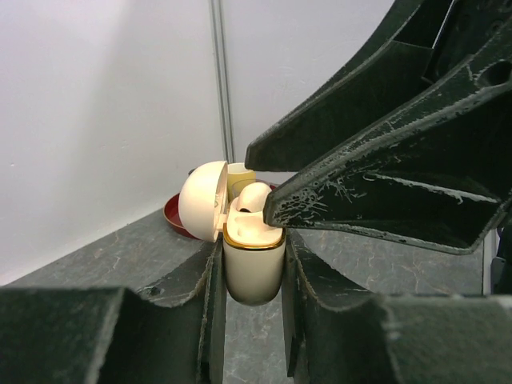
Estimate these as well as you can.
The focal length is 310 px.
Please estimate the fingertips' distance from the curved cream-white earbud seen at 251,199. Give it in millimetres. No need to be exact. 27
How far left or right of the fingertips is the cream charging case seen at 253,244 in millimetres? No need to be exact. left 1
